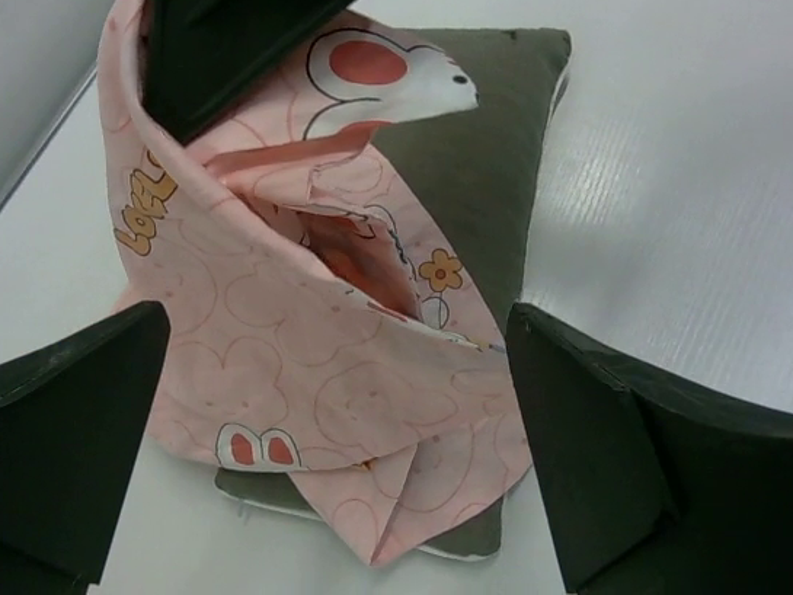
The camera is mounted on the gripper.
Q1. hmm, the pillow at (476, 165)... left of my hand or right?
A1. Right

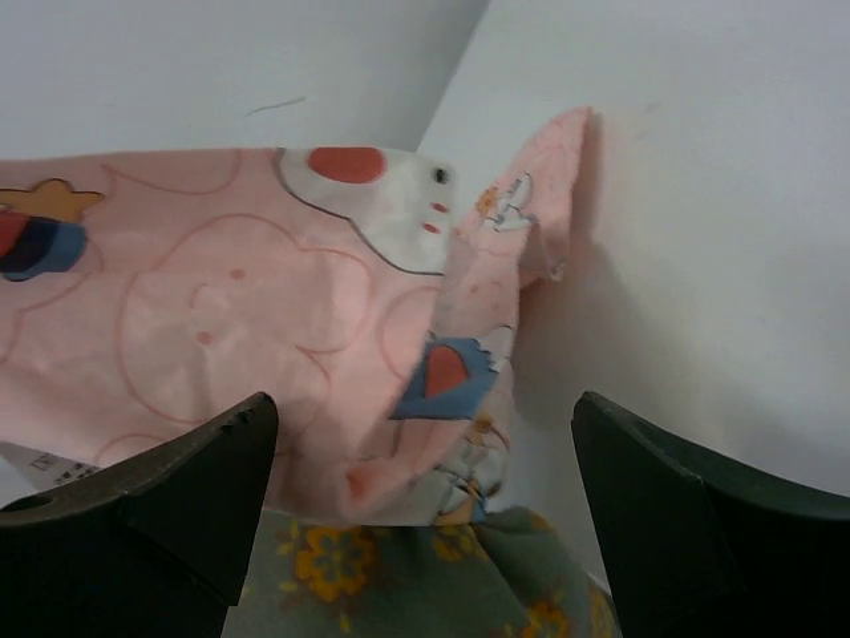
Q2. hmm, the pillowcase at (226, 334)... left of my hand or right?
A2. Left

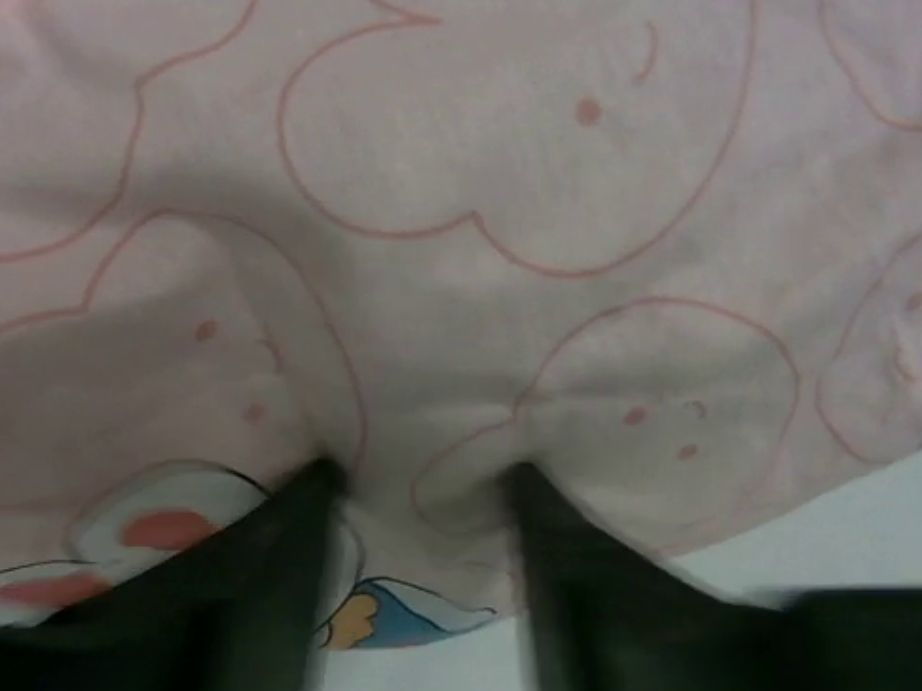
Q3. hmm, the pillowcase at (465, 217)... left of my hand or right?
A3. Right

